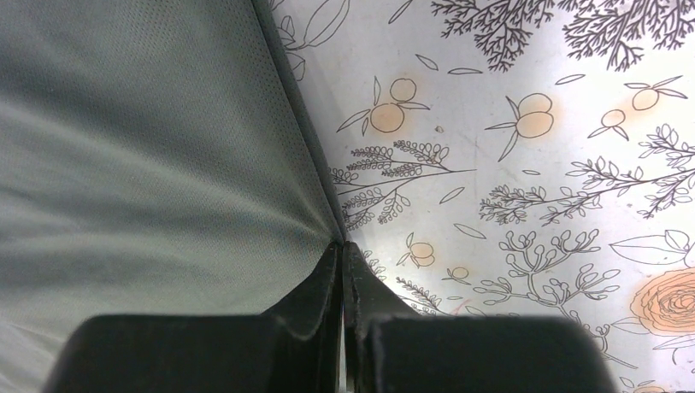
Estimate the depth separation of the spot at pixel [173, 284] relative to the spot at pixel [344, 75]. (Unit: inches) approx. 2.7 inches
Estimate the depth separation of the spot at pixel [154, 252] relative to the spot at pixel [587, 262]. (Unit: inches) approx. 1.4 inches
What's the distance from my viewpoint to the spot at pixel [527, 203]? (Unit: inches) approx. 5.3 inches
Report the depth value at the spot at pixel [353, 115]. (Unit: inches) approx. 5.1 inches
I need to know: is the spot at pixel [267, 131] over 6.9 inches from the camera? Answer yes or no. no
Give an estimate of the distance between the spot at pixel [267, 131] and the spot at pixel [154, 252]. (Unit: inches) approx. 3.7 inches
